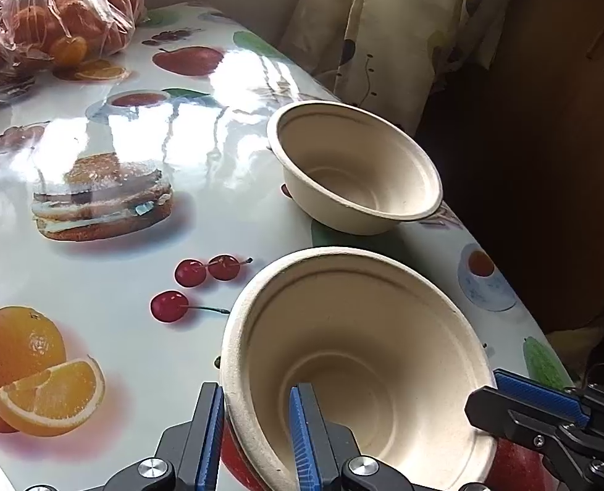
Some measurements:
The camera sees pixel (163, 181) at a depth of 24.6 centimetres.
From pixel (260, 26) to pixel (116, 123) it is 53.7 centimetres.
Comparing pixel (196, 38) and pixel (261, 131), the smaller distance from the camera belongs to pixel (261, 131).
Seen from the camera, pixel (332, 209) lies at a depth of 23.0 centimetres.
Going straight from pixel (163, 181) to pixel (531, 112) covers 89.0 centimetres.
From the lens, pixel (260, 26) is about 67.8 centimetres away.
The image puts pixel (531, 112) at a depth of 76.8 centimetres.
